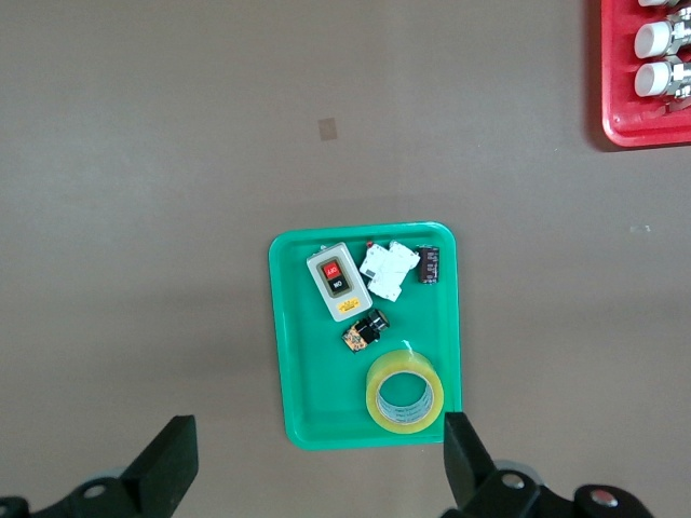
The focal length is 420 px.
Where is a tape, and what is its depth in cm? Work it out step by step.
Pixel: (414, 418)
Opposite edges: (404, 350), (404, 433)
Size in the image = 433 − 350 = 83 px
True size ≈ 11.9 cm
Distance = focal length × true size ÷ size in the image = 420 × 11.9 ÷ 83 = 60.2 cm
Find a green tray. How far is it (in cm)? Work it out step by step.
Pixel: (322, 375)
Opposite edges: (360, 226), (376, 446)
Size in the image = √((376 − 360)² + (446 − 226)²) = 221 px
True size ≈ 33.2 cm
Distance = focal length × true size ÷ size in the image = 420 × 33.2 ÷ 221 = 63.1 cm
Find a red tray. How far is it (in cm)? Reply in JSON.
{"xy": [634, 121], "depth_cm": 58.3}
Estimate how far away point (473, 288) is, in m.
0.621
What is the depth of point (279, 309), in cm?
60.2
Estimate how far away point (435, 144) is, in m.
0.593
